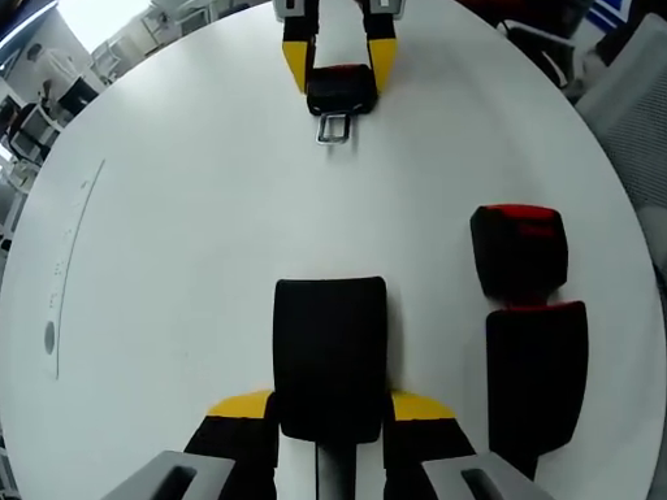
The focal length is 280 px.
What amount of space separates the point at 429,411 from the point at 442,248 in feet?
0.30

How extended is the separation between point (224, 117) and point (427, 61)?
204mm

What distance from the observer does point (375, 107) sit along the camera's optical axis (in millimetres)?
196

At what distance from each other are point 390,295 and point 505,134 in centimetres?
15.4

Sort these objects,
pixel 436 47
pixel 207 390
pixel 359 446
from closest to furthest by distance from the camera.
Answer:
1. pixel 359 446
2. pixel 207 390
3. pixel 436 47

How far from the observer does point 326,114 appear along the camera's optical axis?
0.19 meters

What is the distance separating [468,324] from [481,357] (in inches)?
0.78

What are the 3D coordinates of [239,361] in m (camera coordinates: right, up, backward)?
(-0.053, -0.063, -0.142)

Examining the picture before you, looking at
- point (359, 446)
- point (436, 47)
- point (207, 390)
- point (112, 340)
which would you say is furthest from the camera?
point (436, 47)

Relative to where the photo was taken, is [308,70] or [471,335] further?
[308,70]

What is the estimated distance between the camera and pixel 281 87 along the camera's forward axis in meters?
0.23

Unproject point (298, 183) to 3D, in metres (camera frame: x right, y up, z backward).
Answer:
(-0.023, 0.044, -0.179)

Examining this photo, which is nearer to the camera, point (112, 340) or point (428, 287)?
point (428, 287)

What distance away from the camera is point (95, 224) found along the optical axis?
8.57 inches

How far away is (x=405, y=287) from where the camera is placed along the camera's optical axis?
5.61 inches

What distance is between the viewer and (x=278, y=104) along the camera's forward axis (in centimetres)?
21.8

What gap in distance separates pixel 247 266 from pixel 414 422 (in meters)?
0.13

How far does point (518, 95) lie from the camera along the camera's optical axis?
0.601 feet

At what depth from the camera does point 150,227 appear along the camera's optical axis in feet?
0.64

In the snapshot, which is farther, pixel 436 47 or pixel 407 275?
pixel 436 47

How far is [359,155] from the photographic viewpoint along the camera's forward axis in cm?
18.0

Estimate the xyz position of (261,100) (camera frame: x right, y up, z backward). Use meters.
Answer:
(-0.066, 0.140, -0.226)

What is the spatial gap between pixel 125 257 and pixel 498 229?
0.878 feet
